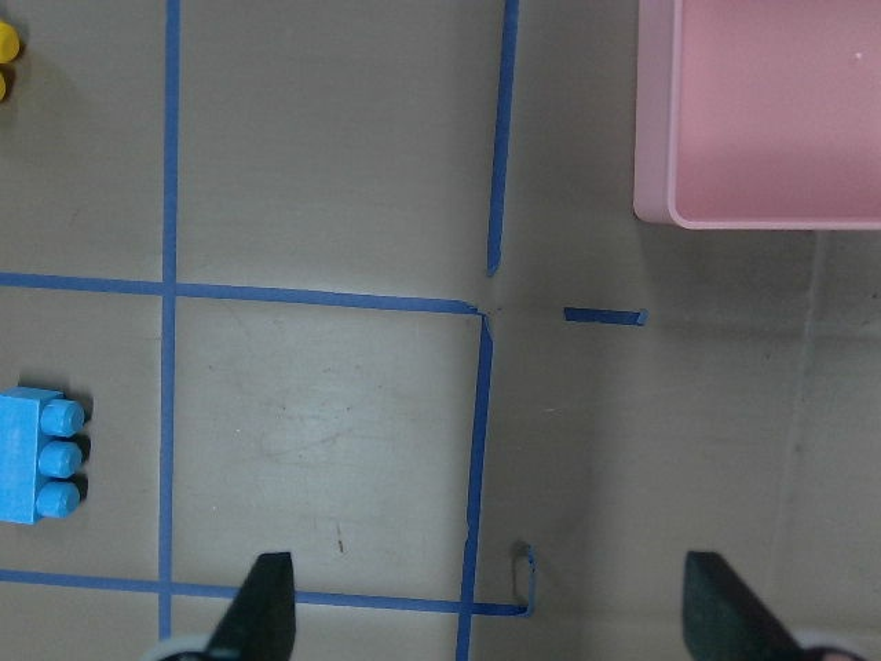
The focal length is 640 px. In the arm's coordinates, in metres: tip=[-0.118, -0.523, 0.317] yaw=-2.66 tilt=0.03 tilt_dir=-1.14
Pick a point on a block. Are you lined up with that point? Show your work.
Block: at (37, 462)
Spot straight below the gripper: (463, 374)
Offset right in the picture: about -0.314 m
Offset up in the picture: about -0.055 m
Picture right, in the arm's axes = (cos(yaw), sin(yaw)) = (cos(-2.66), sin(-2.66)) = (-0.886, -0.463)
Picture up, in the arm's axes = (-sin(yaw), cos(yaw)) = (0.463, -0.886)
Move = offset right * picture right + offset up * picture up = -0.314 * (-0.886, -0.463) + (-0.055) * (0.463, -0.886) = (0.253, 0.194) m
Goal = tip + move = (-0.118, -0.523) + (0.253, 0.194) = (0.135, -0.329) m
Length of the move = sqrt(0.253^2 + 0.194^2) = 0.319 m
Lined up (within 0.02 m)? 0.319 >= 0.02, so no
